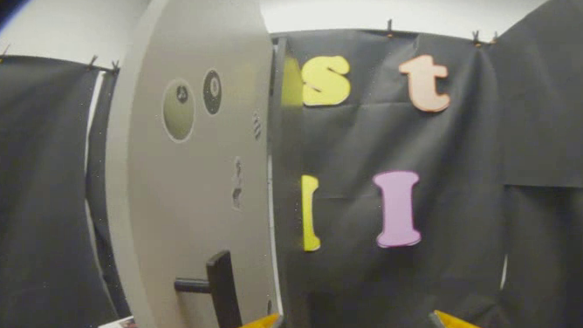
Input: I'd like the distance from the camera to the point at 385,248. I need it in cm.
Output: 95.4
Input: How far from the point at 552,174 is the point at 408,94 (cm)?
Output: 61.5
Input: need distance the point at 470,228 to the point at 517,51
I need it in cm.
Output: 83.1
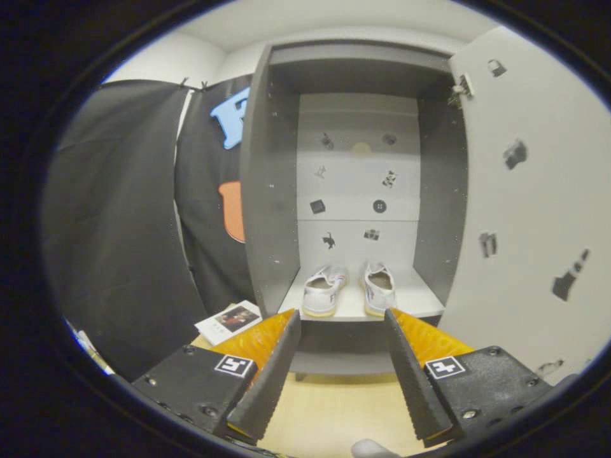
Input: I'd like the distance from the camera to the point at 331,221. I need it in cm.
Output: 56.5
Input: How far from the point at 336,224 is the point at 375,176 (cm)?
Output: 18.4
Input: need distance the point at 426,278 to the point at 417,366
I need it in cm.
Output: 46.8
